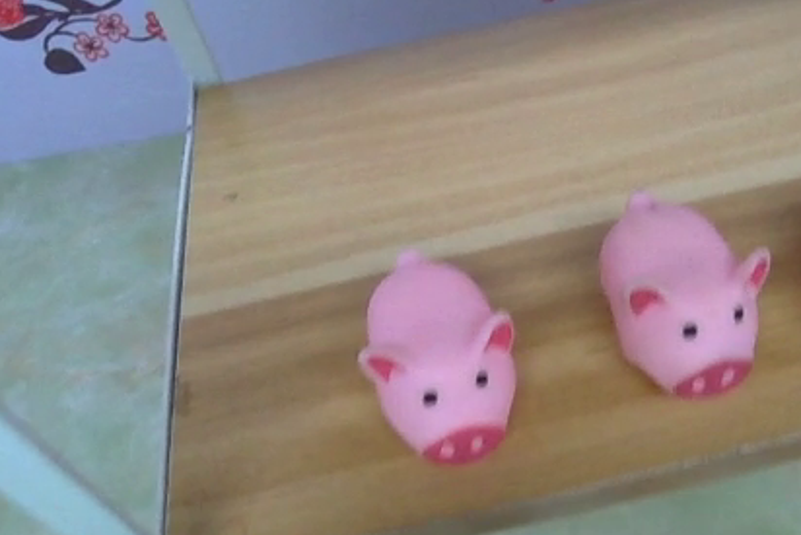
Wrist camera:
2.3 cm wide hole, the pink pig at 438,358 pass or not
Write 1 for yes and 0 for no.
0
